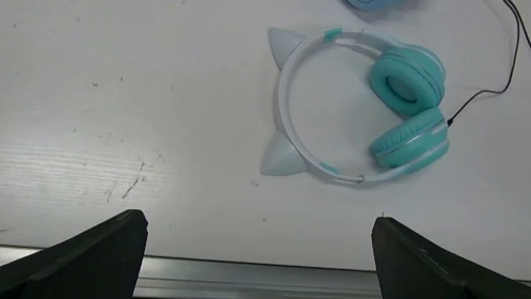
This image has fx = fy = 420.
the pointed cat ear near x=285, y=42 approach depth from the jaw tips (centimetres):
34.6
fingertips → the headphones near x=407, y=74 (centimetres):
36.2
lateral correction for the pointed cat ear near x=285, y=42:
right
